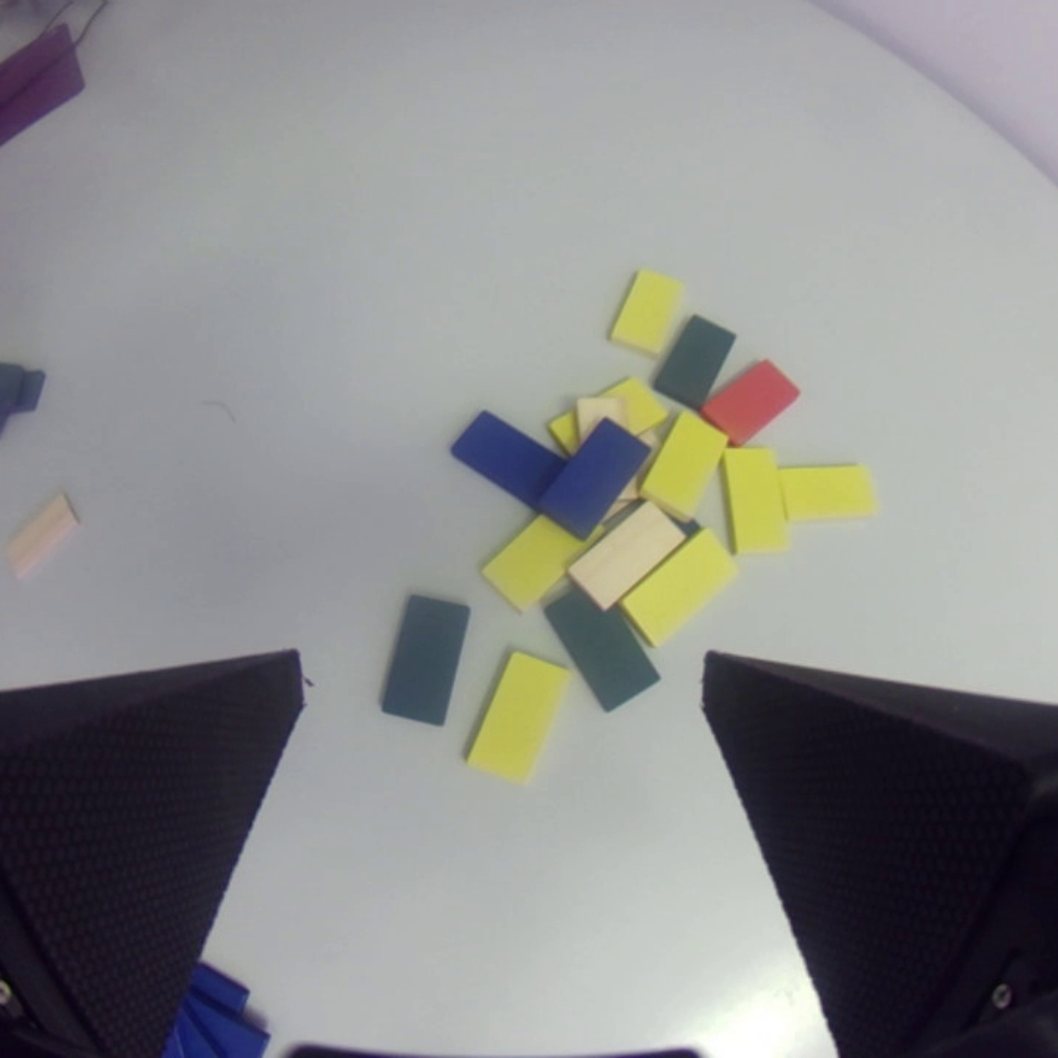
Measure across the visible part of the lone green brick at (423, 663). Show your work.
Actual span ≈ 4.3 cm
Edge pixels: (410, 720), (439, 598)
Span in pixels = √((439 - 410)² + (720 - 598)²) = 125 px
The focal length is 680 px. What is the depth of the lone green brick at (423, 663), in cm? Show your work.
Depth = focal length · actual span / span in pixels = 680 · 4.3 / 125 = 23.4 cm
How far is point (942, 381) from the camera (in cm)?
26.9
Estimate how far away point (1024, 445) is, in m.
0.26
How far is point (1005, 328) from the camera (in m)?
0.28
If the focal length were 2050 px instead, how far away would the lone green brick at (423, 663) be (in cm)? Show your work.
Depth = focal length · actual span / span in pixels = 2050 · 4.3 / 125 = 70.5 cm
